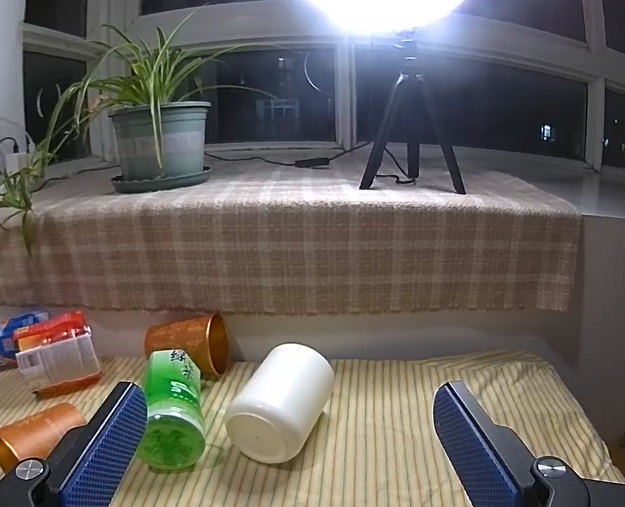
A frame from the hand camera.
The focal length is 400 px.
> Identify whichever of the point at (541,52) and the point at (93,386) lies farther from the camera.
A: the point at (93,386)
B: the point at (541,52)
B
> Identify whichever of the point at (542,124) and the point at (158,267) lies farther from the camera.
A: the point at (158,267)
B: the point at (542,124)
B
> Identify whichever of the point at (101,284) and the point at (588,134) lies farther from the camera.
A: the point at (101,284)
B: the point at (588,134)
B
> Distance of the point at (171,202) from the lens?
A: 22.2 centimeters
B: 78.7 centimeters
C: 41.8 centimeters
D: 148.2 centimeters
C
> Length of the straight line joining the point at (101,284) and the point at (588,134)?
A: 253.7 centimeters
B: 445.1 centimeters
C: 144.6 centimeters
C
